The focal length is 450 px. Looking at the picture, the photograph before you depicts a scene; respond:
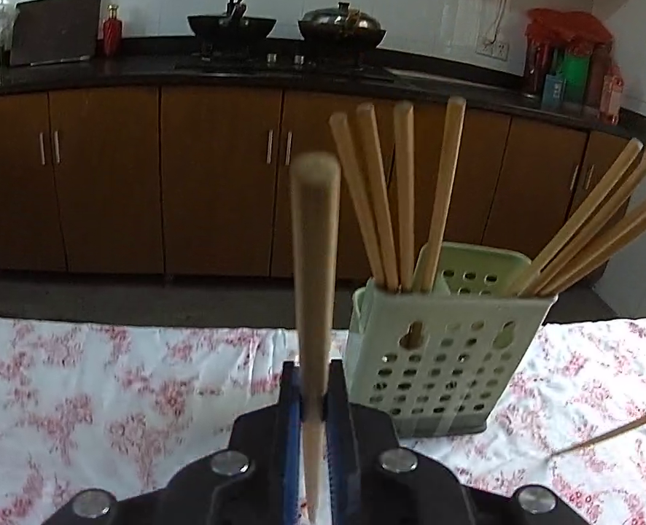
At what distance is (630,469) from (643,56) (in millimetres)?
2000

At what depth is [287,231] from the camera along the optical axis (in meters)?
1.52

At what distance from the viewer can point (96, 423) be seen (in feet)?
0.99

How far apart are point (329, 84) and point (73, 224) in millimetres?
974

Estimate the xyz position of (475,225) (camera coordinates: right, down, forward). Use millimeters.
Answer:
(570, -138, 1612)

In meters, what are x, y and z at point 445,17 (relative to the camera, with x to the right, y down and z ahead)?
(0.553, -1.090, 1.737)

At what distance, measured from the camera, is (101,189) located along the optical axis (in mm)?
1330

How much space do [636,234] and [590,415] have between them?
0.23 meters

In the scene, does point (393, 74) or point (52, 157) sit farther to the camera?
point (393, 74)

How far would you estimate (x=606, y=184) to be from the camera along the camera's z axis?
0.20m

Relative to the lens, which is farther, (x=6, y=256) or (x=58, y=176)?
(x=6, y=256)

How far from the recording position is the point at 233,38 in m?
1.35

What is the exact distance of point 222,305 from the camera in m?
1.52

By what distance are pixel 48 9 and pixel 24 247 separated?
1013 mm

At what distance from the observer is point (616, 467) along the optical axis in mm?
309

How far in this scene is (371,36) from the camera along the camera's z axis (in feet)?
4.69

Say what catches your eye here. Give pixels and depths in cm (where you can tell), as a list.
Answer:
- wooden chopstick (314, 265)
- pale green perforated holder (450, 365): 29.8 cm
- floral tablecloth (22, 410): 29.2 cm

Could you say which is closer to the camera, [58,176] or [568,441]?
[568,441]
